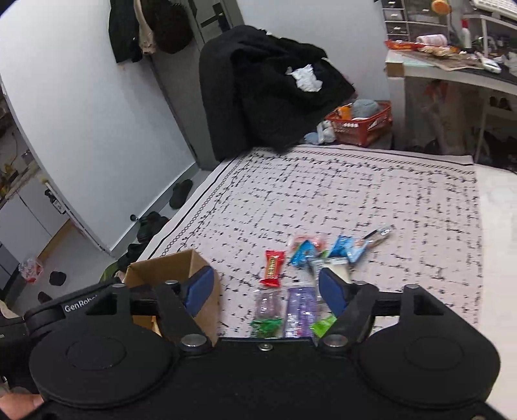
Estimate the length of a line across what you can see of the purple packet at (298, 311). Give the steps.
Physical size ~ 4.2 cm
Edges: (285, 310), (317, 313)
Size in the image = sqrt((317 - 285)**2 + (313 - 310)**2) = 32 px
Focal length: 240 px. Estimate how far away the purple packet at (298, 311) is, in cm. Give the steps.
Depth = focal length * physical size / size in the image = 240 * 4.2 / 32 = 31.5 cm
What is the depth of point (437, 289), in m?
0.268
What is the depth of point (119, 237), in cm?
129.5
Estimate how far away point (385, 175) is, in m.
0.459
